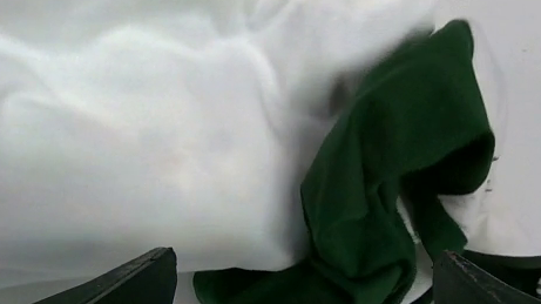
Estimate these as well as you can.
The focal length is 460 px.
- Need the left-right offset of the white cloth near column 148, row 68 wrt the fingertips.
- Left 6.9 cm
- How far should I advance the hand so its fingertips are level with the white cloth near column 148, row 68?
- Roughly 9.1 cm
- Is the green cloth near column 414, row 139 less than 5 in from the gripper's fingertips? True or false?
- True
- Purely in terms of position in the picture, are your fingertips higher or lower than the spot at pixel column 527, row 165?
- Lower
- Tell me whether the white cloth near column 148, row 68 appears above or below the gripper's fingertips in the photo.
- Above
